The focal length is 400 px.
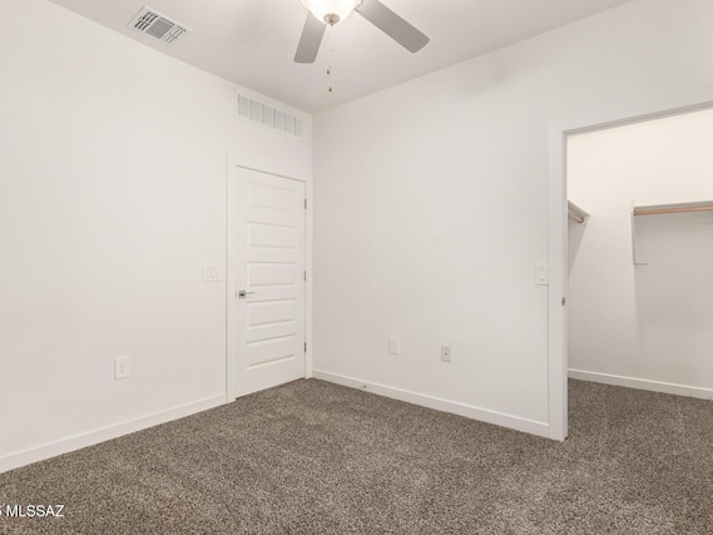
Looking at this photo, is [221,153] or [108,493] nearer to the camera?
[108,493]

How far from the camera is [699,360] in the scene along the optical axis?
3.25 m

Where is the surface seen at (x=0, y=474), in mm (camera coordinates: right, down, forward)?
(-1855, 1078, 2079)

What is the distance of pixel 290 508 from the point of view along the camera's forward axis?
177 centimetres

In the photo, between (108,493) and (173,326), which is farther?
(173,326)

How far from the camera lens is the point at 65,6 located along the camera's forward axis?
232cm

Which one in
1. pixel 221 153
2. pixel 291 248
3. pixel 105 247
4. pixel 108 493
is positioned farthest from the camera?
pixel 291 248

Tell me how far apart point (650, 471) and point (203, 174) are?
11.0 feet

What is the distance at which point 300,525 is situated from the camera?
5.42 ft

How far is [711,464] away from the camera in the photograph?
2.13 meters

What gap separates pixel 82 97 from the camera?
95.1 inches

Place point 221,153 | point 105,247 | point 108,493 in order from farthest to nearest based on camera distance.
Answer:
point 221,153 → point 105,247 → point 108,493

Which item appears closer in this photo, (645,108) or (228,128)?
(645,108)

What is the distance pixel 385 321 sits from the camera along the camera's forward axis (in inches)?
133

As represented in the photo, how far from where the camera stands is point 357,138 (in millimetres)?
3551

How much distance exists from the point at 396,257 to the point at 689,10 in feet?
7.38

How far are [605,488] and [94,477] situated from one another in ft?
8.35

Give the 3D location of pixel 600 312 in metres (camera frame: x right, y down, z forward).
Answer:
(2.28, 0.42, 3.72)

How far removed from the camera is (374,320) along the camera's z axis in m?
3.44

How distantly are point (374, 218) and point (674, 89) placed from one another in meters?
2.10

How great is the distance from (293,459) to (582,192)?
11.4 ft

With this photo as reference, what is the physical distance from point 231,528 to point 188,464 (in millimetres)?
671

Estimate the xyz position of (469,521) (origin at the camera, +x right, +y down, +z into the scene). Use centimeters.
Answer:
(47, 106, 167)
